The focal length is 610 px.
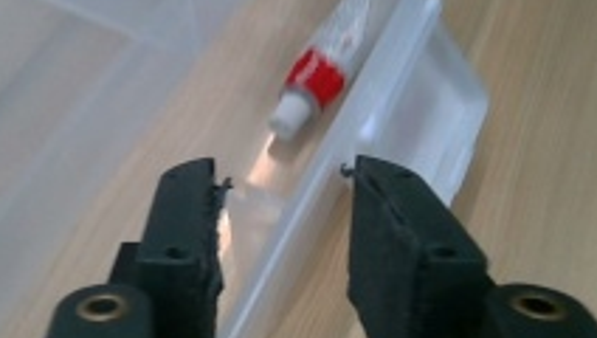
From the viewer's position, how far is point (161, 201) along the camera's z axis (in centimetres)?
8.9

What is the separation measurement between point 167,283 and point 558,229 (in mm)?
236

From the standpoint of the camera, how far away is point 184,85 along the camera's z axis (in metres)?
0.306

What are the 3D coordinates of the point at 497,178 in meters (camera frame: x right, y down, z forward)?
(0.087, 0.005, 0.286)

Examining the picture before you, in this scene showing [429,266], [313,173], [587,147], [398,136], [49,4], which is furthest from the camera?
[49,4]

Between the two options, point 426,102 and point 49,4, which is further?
point 49,4

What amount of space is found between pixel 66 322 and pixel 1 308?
8.26 inches

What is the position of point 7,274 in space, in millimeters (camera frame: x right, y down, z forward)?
(-127, 46, 253)

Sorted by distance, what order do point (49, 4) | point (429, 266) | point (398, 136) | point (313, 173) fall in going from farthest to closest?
point (49, 4) > point (398, 136) > point (313, 173) > point (429, 266)

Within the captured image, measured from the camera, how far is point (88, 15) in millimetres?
328

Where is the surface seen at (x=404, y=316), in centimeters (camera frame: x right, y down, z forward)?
(1.3, 1.9, 8.1)

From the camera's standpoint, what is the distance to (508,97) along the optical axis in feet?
1.014

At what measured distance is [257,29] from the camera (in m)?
0.325

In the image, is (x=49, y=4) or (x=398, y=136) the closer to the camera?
(x=398, y=136)

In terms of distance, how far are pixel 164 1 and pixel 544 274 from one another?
9.19 inches

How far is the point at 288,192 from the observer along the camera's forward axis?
0.910ft

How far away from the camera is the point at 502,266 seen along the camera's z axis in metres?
0.265

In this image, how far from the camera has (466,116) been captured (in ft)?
0.756

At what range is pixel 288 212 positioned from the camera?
0.166 meters

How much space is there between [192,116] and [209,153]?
0.076 ft

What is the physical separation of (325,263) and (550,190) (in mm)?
106

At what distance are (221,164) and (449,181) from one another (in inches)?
4.31

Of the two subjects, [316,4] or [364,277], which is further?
[316,4]
